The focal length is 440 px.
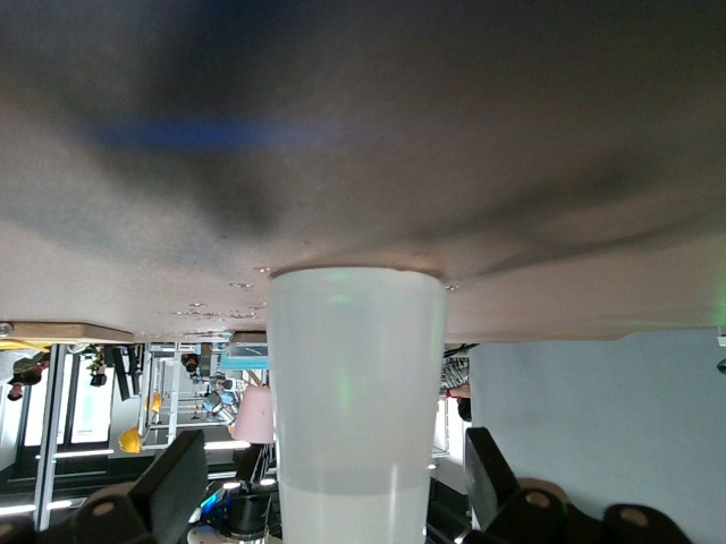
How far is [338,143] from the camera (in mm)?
62

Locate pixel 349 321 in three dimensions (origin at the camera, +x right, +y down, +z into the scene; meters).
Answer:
(-0.005, 0.016, 0.145)

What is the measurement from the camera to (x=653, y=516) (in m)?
0.094

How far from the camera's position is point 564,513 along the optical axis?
9.9cm

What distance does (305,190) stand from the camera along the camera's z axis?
82mm

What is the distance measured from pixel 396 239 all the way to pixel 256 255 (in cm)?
4.5

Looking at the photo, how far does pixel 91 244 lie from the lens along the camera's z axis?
0.397 feet

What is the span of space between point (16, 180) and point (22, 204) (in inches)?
0.57

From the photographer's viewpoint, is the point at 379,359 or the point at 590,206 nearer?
the point at 590,206

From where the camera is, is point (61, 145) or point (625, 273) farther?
point (625, 273)

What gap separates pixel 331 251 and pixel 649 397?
1.552 meters

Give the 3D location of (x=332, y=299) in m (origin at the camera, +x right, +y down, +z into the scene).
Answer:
(-0.011, 0.009, 0.149)

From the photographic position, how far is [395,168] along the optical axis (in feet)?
0.231

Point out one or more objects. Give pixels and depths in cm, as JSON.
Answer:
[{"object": "bottle", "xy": [355, 384], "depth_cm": 14.4}]

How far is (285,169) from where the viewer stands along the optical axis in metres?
0.071

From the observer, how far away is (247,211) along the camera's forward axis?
0.094 m

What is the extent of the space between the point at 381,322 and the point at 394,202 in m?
0.066
